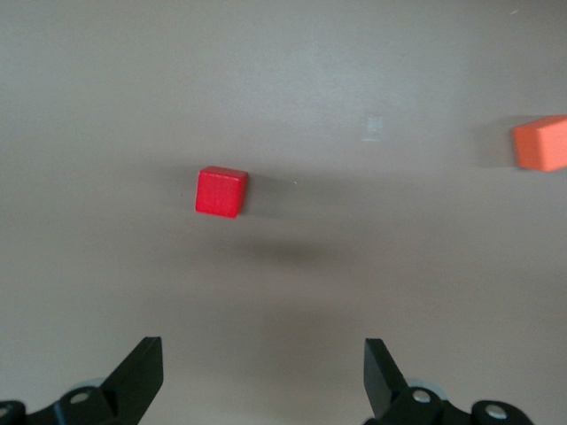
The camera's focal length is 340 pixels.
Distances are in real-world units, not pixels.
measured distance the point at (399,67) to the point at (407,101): 0.040 m
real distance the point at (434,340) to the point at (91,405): 0.481 m
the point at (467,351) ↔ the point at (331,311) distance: 0.204 m
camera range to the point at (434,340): 0.483 m
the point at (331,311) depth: 0.478 m
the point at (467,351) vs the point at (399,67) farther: the point at (467,351)
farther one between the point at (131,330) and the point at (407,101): the point at (131,330)
